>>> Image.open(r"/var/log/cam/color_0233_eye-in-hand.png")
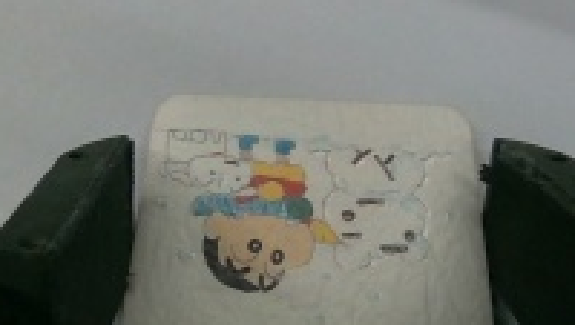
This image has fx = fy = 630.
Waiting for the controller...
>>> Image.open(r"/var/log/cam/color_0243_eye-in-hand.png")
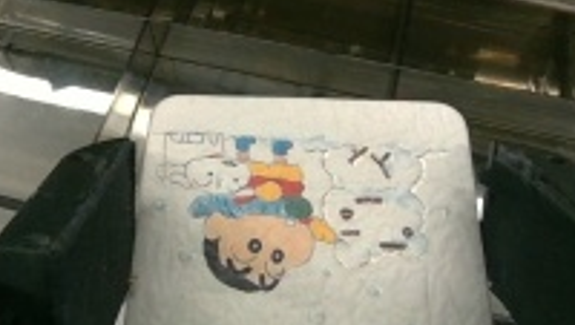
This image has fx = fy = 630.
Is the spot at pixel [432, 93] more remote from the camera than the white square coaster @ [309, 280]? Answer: Yep.
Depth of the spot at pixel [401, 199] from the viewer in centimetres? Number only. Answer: 9.6
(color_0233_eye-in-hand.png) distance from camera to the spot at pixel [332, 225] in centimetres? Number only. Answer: 9.3
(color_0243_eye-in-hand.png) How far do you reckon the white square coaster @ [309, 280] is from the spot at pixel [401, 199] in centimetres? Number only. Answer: 1.9
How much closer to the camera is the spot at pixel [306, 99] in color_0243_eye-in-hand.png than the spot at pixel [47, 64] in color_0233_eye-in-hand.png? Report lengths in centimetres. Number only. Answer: 2.2
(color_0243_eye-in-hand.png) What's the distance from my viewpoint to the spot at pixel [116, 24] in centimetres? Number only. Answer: 18.0
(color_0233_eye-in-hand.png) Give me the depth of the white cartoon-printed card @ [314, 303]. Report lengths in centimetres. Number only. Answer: 8.8
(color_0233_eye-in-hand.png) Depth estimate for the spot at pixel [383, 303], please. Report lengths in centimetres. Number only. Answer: 8.9
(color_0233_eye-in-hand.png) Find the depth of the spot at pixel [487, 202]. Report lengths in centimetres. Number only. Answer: 9.5
